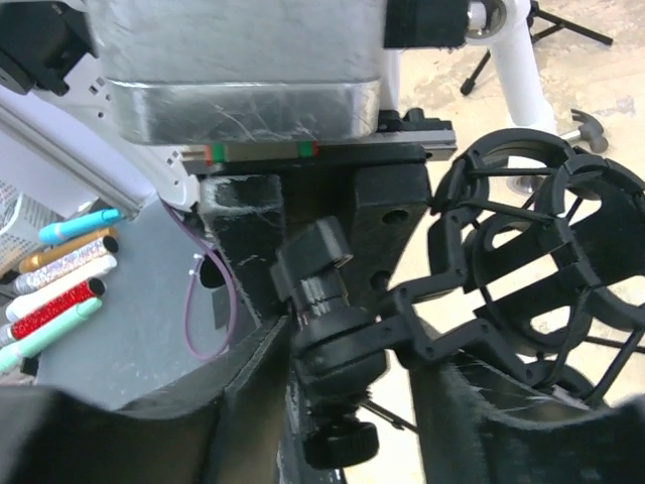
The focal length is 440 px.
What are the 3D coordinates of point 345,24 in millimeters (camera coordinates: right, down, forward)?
(3, -31, 62)

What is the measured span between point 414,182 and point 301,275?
0.136 ft

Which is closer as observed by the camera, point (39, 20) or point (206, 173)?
point (206, 173)

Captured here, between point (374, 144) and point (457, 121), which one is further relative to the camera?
point (457, 121)

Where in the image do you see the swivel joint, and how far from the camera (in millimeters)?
(342, 338), 95 millimeters

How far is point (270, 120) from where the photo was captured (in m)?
0.068

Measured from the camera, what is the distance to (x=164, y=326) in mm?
678

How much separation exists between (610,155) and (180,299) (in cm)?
61.0

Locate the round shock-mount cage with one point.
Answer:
[573, 267]

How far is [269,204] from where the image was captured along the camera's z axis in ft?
0.375

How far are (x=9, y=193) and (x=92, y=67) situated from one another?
1103mm

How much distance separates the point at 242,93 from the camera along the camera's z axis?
66mm

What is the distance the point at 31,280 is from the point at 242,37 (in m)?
0.990

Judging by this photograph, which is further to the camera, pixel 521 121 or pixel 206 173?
pixel 521 121

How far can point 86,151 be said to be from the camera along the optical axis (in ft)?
2.686

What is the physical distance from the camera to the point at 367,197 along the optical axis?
118 millimetres

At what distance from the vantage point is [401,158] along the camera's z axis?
12.0 centimetres

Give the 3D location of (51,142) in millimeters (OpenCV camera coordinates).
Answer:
(-462, -170, 780)

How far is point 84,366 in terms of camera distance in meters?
0.726
